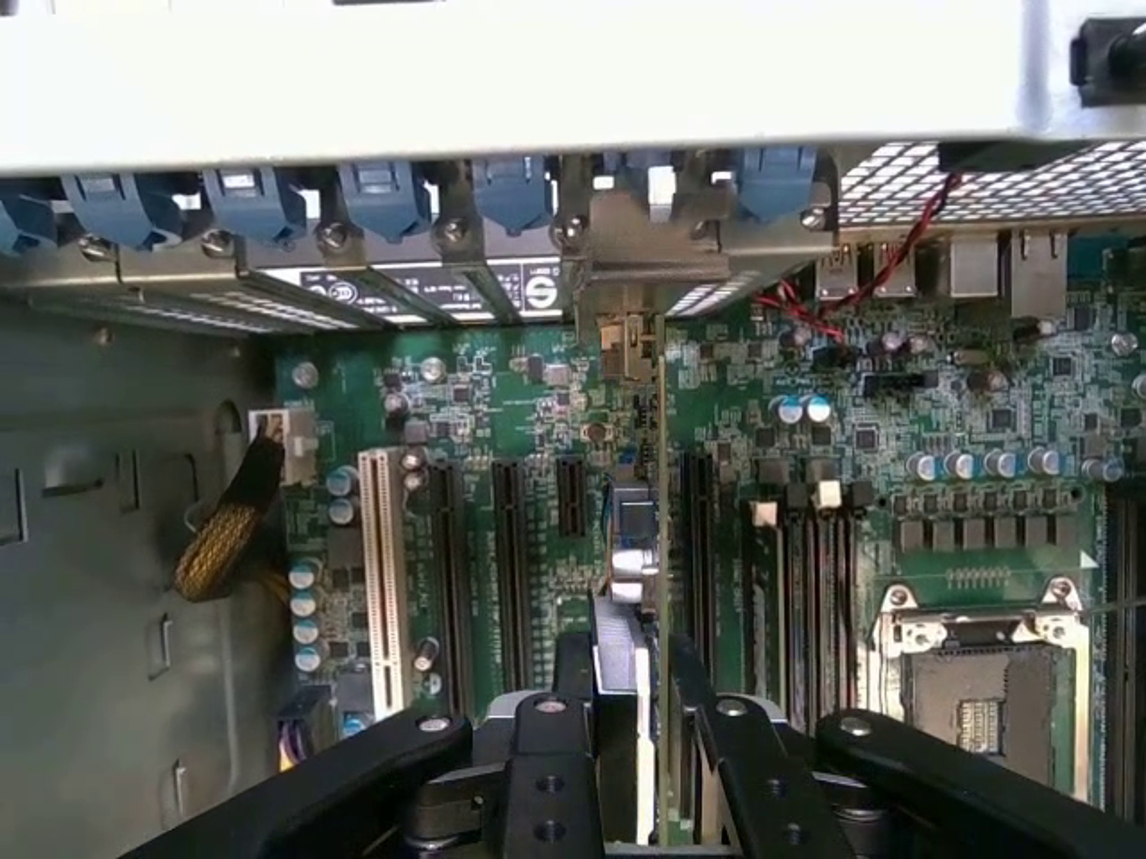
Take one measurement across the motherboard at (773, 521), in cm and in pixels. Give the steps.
Physical size ≈ 27.5 cm
Edge pixels: (289, 521), (1109, 521)
Apparent size = 1109 - 289 = 820 px
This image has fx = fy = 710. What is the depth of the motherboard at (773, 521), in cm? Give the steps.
Distance = focal length × physical size / apparent size = 710 × 27.5 / 820 = 23.8 cm
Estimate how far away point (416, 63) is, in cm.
7.5
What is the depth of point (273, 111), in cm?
7.5
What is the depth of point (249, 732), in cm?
21.6
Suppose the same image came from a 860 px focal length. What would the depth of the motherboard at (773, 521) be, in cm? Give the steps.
Distance = focal length × physical size / apparent size = 860 × 27.5 / 820 = 28.8 cm
